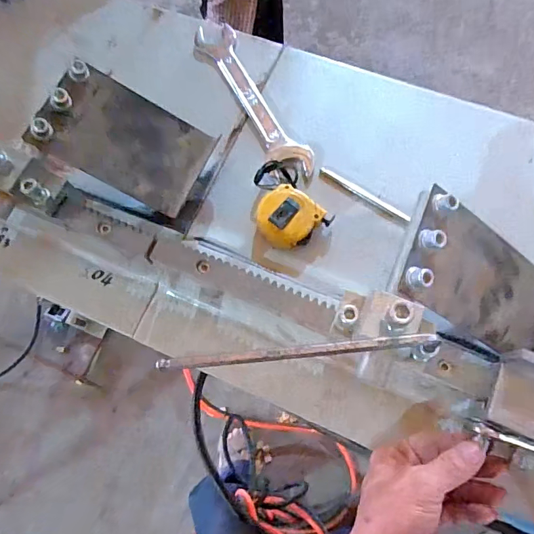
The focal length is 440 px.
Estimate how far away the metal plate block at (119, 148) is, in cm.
43.4
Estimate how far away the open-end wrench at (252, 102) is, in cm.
51.7
